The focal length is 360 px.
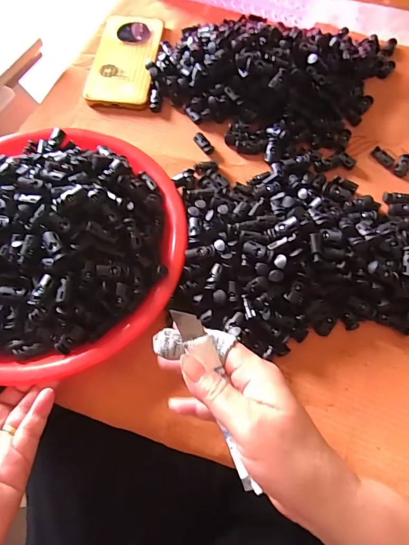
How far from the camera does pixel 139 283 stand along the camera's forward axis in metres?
0.310

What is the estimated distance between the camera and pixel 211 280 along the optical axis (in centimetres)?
32.0

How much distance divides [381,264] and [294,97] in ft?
0.677

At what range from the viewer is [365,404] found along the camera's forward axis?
305 mm

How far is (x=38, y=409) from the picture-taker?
0.263 metres

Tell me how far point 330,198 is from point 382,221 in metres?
0.057

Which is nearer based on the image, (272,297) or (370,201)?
(272,297)

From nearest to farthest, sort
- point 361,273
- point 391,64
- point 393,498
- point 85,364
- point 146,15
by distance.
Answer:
1. point 393,498
2. point 85,364
3. point 361,273
4. point 391,64
5. point 146,15

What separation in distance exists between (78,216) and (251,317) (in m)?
0.170

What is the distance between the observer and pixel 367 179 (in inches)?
15.66

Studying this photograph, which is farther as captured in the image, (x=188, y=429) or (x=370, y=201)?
(x=370, y=201)

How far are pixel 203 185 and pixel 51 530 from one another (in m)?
0.349

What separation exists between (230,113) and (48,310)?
297 millimetres

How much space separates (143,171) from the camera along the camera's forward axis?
367mm

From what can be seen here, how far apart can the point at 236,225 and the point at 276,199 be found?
0.058 metres

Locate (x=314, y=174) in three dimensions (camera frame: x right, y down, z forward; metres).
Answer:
(0.120, -0.107, 0.389)

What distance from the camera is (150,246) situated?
0.327 meters

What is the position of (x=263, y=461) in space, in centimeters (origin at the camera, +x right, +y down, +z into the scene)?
(3.2, 10.2, 19.4)

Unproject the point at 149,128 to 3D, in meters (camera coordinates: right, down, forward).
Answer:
(-0.066, -0.172, 0.426)

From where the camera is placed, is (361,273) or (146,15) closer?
(361,273)

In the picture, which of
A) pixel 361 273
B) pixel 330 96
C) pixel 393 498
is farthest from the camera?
pixel 330 96

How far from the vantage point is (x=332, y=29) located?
48.6 cm

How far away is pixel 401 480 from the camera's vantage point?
0.277 meters
